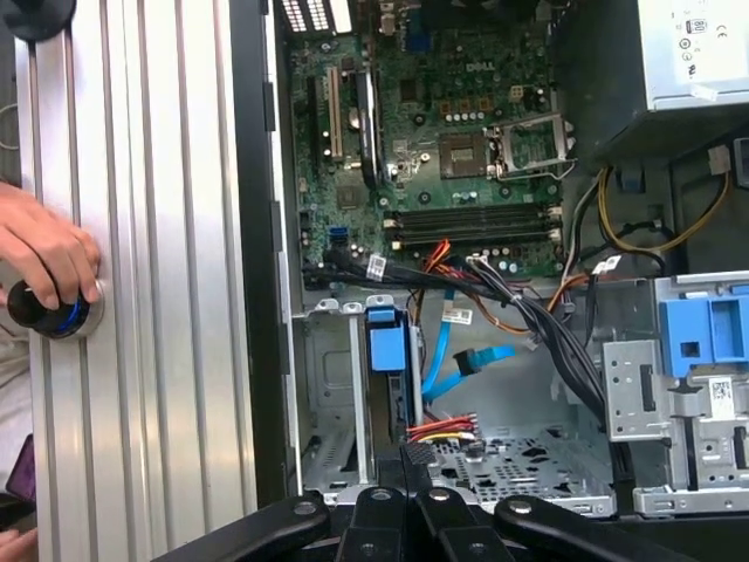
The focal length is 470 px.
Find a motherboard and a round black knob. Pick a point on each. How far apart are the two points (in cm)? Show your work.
Motherboard: at (430, 131), depth ≈ 43.6 cm
Round black knob: at (61, 322), depth ≈ 43.7 cm
Difference in the image plane ≈ 39.3 cm
Depth difference = 43.7 - 43.6 = 0.1 cm
Straight-line distance = √(difference in the image plane² + depth difference²) = √(39.3² + 0.1²) = 39.3 cm
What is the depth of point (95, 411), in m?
0.466
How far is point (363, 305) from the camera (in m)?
0.296
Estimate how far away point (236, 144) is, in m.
0.284
